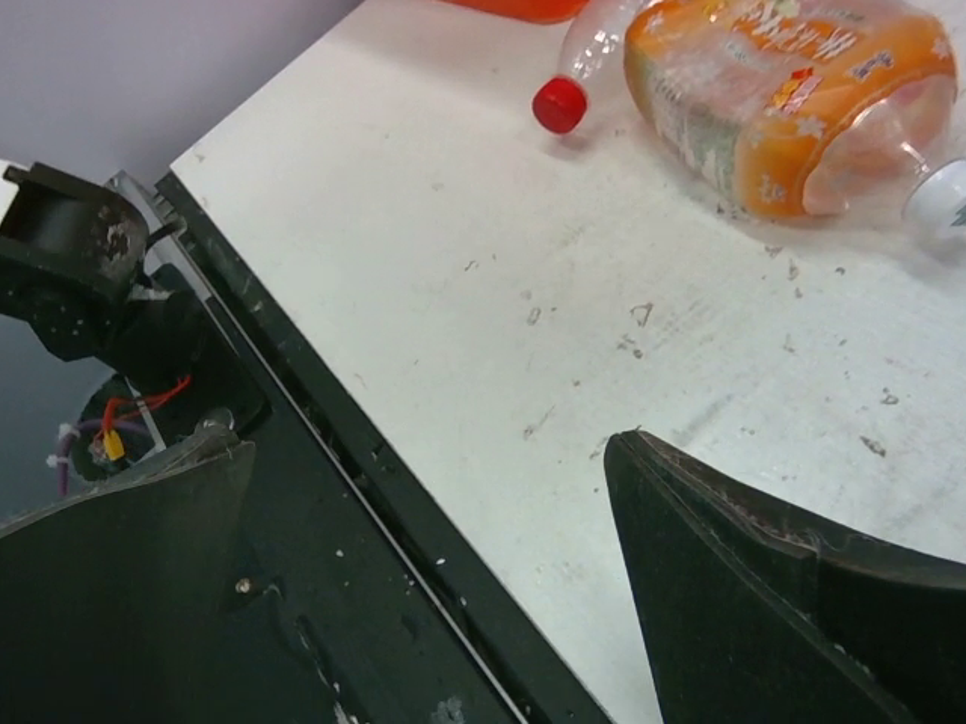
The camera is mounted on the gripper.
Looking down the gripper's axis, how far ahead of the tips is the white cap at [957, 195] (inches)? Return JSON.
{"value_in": 5.5}
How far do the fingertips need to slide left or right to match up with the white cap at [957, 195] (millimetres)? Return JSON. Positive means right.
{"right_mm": 215}
